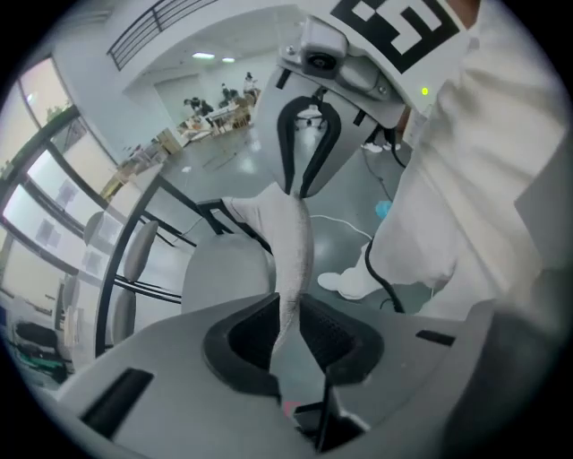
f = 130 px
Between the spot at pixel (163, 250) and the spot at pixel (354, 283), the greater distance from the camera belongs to the spot at pixel (163, 250).
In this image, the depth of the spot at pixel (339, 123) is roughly 82 mm.
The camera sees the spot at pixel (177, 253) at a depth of 1198 mm.
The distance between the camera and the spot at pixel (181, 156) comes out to 2590 mm.
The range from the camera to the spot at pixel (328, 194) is 1277 mm.
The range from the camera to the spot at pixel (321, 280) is 851 mm.
